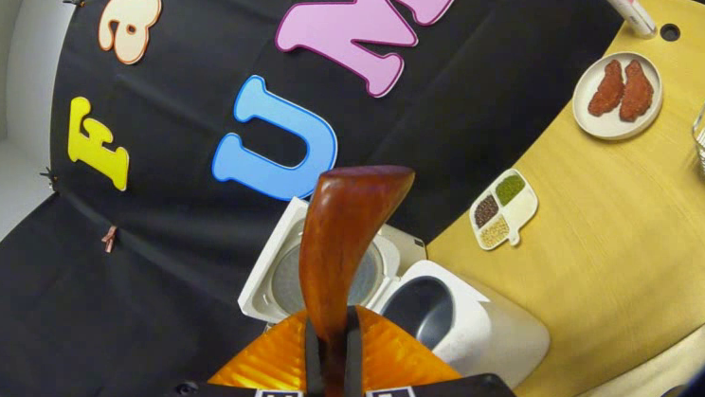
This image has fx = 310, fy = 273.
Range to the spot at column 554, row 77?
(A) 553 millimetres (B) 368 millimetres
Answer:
A
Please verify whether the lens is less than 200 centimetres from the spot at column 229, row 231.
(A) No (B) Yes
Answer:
B
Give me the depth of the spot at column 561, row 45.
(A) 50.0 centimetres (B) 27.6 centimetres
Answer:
A
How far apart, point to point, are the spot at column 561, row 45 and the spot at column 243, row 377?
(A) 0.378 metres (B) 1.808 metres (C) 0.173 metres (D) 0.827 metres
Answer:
D
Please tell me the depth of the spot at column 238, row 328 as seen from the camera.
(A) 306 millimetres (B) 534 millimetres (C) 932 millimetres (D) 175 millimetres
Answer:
C
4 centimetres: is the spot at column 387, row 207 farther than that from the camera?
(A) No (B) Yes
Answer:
B
